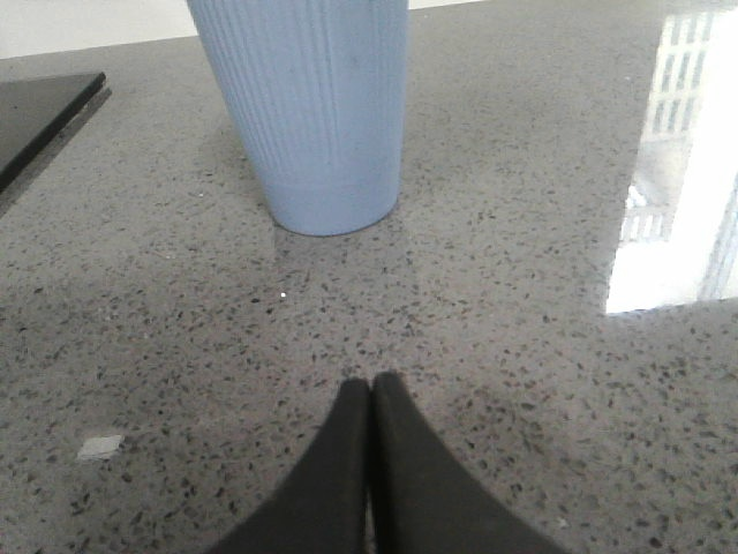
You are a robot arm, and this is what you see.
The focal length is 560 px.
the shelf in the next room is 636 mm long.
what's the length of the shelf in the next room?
the shelf in the next room is 636 mm long.
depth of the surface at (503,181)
About 24.8 centimeters
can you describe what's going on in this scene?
a light blue, tapered container stands on a speckled grey stone surface, with its top cut off by the edge of the photo. a dark flat object sits off to the left, and bright light reflects off the surface on the right. the dark tips of a gripper poke in from the bottom.
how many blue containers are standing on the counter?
there's one blue container on the counter.
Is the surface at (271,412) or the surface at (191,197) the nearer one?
The surface at (271,412)
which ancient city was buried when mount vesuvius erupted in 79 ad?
pompeii was buried by that eruption.
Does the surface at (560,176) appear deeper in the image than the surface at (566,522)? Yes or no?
Yes
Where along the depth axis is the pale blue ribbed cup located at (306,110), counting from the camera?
About 18.9 centimeters
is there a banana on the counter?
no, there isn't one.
